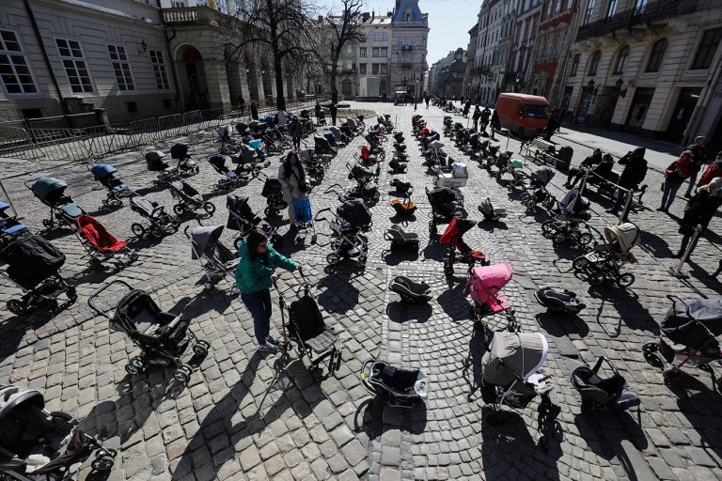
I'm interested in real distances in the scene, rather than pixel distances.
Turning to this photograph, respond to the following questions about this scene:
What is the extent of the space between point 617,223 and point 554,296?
20.2ft

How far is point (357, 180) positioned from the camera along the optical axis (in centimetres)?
1300

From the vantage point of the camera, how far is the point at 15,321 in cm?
600

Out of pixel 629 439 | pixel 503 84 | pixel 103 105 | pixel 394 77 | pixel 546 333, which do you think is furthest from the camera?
pixel 394 77

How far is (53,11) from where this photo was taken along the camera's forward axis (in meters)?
19.5

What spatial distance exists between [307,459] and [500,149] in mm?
20523

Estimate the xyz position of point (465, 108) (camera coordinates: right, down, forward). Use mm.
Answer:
(10105, -12733, 32281)

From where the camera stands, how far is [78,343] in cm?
556

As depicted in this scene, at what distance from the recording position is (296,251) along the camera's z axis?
8422mm

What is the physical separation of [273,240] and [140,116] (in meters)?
25.1

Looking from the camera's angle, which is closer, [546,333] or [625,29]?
[546,333]

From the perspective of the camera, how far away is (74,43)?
2097cm

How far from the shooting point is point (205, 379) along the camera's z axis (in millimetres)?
4879

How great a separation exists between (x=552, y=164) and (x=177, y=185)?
16207mm

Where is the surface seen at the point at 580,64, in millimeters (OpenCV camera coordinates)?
(20751, -16663, 31656)

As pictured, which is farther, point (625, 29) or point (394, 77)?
point (394, 77)

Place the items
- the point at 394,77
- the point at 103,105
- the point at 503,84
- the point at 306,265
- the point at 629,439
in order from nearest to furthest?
the point at 629,439 < the point at 306,265 < the point at 103,105 < the point at 503,84 < the point at 394,77

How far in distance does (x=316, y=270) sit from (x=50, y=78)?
77.3 ft

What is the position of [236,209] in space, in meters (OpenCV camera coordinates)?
(-3.11, -0.79, 8.35)

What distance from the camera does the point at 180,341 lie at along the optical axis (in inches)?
200

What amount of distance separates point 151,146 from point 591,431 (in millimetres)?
21418

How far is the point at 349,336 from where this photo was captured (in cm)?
568

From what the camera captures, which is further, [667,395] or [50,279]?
[50,279]
